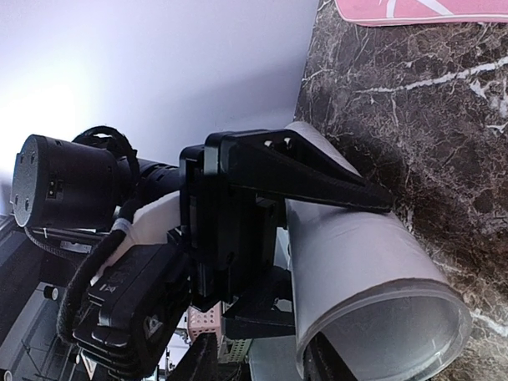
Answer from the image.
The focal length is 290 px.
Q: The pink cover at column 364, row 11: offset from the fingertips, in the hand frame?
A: right by 5.2 inches, up by 7.0 inches, forward by 12.2 inches
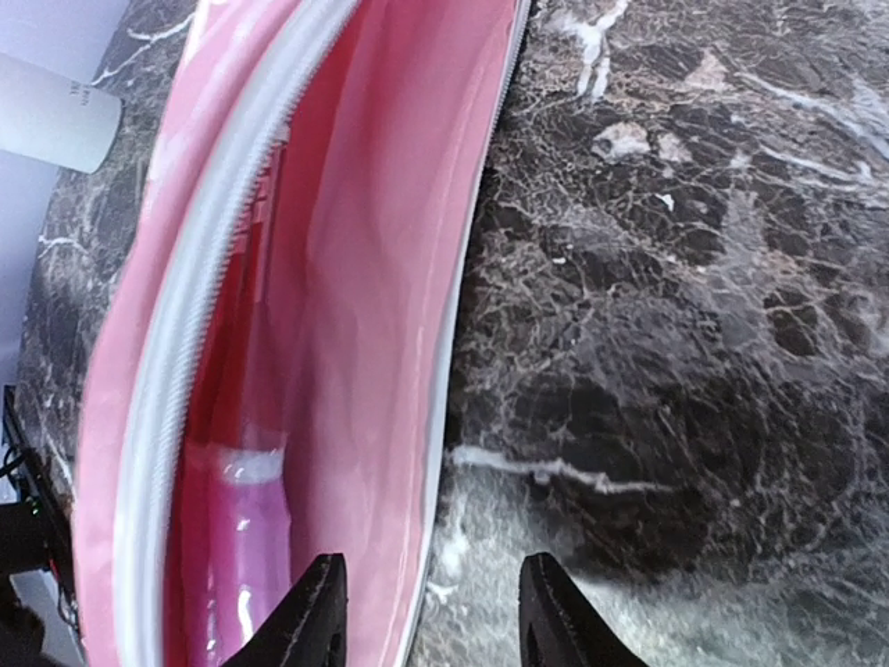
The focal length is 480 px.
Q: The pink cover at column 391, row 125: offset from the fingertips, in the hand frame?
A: left by 0.6 inches, up by 3.4 inches, forward by 4.1 inches
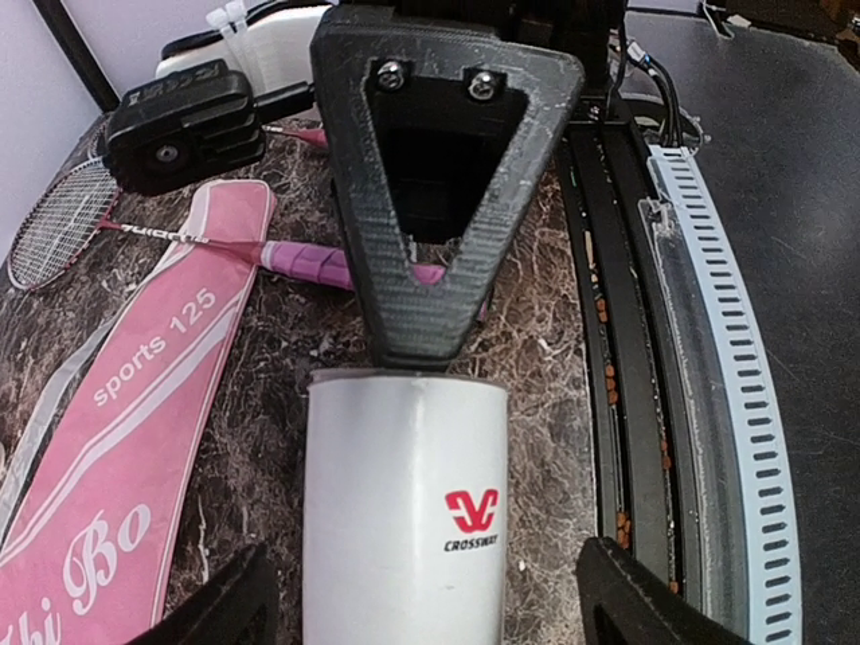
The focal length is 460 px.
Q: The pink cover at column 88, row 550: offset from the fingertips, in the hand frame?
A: left by 9.2 inches, down by 6.0 inches, forward by 3.5 inches
